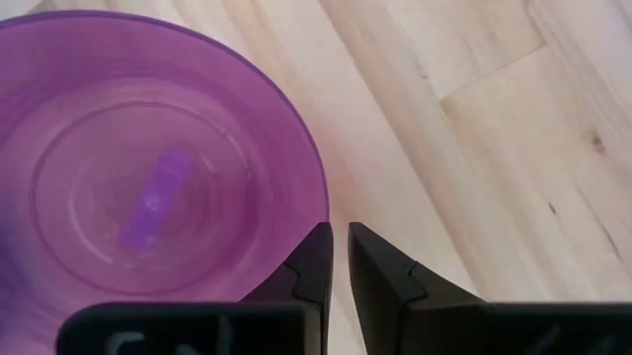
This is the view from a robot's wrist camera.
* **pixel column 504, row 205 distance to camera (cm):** 13.3
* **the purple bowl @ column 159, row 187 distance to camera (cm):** 14.5
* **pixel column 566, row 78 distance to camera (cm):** 12.9
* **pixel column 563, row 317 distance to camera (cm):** 3.6
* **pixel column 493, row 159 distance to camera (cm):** 13.4
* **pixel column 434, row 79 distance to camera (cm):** 13.7
